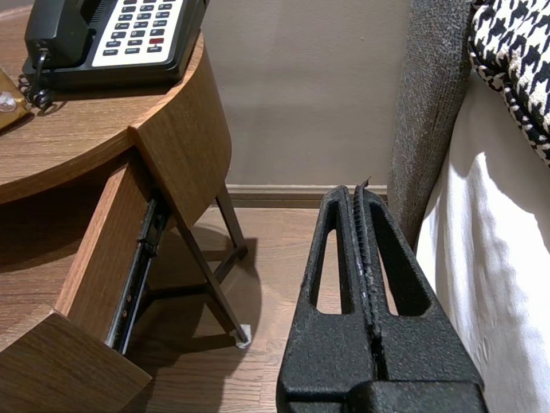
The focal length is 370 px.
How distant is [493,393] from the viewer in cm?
26.0

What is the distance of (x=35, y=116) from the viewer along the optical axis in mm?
380

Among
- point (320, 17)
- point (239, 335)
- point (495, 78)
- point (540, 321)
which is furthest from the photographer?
point (239, 335)

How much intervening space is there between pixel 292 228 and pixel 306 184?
0.146 meters

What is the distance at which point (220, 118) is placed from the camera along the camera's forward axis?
1.480 feet

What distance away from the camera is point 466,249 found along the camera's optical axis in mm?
325

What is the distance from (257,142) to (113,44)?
0.445 meters

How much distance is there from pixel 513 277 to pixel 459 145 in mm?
156

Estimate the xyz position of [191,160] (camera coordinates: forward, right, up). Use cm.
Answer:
(40.8, -8.9, 4.9)

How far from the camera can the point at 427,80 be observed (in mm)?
364

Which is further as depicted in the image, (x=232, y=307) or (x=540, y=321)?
(x=232, y=307)

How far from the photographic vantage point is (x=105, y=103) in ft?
1.235

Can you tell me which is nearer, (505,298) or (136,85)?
(505,298)

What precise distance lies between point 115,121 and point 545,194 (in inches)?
14.14

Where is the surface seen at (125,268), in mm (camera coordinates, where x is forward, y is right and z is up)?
(356, -138, -58)

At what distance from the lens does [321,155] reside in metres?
0.792

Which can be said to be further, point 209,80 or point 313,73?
point 313,73

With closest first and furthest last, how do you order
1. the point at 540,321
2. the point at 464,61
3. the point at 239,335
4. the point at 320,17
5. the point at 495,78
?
the point at 540,321, the point at 495,78, the point at 464,61, the point at 320,17, the point at 239,335

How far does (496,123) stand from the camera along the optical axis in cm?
29.2

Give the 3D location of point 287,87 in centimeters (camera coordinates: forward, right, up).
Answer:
(69.4, 2.5, 22.2)

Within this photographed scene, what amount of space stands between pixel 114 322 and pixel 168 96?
210 millimetres

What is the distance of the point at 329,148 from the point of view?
77.3 centimetres

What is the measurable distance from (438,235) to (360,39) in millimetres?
366
